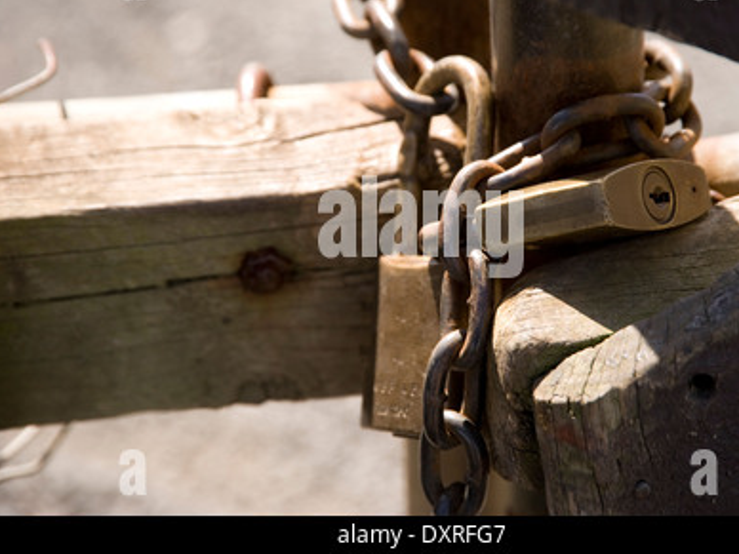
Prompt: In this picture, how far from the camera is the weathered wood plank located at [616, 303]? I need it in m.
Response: 0.387 meters.

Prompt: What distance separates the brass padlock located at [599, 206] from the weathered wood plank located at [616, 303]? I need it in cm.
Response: 2.3 centimeters.

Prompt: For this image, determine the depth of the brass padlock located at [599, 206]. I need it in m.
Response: 0.388 meters.

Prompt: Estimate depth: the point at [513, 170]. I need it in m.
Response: 0.407 meters.

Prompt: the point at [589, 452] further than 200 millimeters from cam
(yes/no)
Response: Yes.

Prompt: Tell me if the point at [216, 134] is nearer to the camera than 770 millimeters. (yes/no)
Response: Yes.

